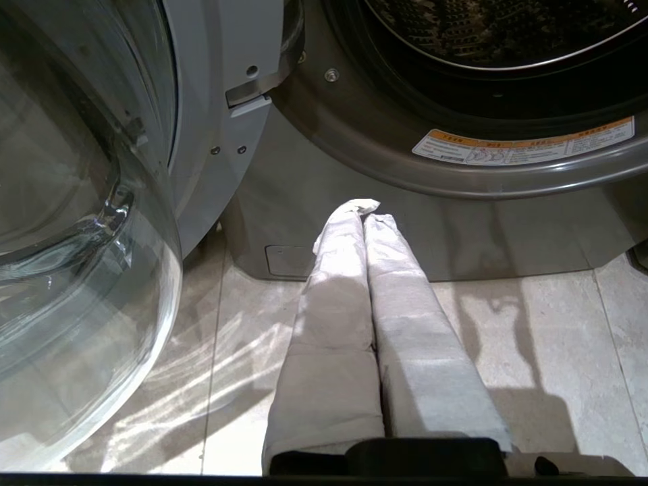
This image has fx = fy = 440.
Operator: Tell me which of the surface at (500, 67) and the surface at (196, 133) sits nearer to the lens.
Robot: the surface at (196, 133)
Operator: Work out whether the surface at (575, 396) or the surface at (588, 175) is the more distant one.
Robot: the surface at (575, 396)
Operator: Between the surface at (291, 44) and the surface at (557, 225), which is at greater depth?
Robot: the surface at (557, 225)
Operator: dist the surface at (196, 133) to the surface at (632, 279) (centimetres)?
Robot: about 83.7 cm
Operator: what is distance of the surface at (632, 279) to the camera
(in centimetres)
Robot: about 80.2 cm
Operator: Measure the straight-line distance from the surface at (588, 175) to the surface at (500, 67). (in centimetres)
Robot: about 16.2 cm
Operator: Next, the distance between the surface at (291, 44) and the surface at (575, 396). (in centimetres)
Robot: about 70.7 cm
